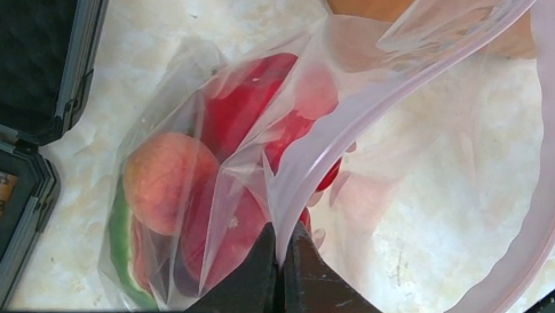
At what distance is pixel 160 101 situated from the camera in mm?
393

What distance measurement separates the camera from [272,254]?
0.12 metres

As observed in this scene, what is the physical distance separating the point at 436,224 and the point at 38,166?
1.030 feet

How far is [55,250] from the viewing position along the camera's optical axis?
0.37 meters

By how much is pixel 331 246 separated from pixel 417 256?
0.249ft

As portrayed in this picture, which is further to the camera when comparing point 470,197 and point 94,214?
point 470,197

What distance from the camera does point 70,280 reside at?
36.5cm

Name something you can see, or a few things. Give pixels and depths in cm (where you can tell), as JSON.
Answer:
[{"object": "green cucumber", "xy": [121, 248]}, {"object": "zip-top bag", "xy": [433, 99], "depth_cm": 43.7}]

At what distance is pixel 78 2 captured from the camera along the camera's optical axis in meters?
0.27

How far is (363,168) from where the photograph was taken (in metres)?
0.42

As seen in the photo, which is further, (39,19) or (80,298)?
(80,298)

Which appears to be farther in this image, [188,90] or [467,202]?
[467,202]

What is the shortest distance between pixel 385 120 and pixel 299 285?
0.35m

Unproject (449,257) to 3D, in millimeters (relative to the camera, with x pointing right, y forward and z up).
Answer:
(148, 421, -87)

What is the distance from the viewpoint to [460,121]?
439mm

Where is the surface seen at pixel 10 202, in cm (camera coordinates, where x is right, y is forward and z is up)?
(-17.0, 31.6, -3.0)

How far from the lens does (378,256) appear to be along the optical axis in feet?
1.34

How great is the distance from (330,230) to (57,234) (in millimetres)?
210
